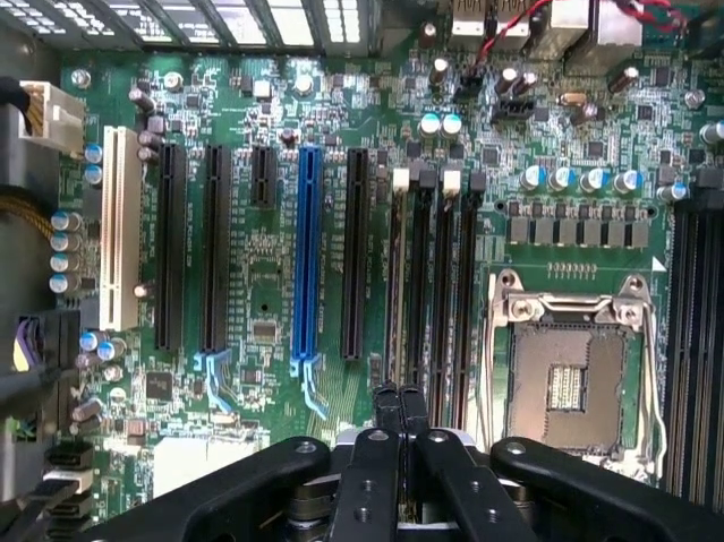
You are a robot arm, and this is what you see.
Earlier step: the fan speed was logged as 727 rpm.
How far is the spot at column 614, row 407 from where the picture was taken? Give it in centimeters. 19.5 centimeters
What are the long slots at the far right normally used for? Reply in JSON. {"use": "holding memory (RAM) modules"}
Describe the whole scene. A black gripper reaches in from the bottom over a green computer motherboard mounted in a metal case. The board has black, blue and white expansion slots on the left, memory slots in the middle and at the far right, and a CPU socket between the memory slots. Small capacitors and a few cables are scattered around the edges.
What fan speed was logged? 727 rpm
Is the camera more than 20 centimeters away from the spot at column 546, row 496? no
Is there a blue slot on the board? Yes, there is one.
Am I right that the bare silver processor socket at column 567, row 378 is closer to the camera than the spot at column 531, row 480, or not? no
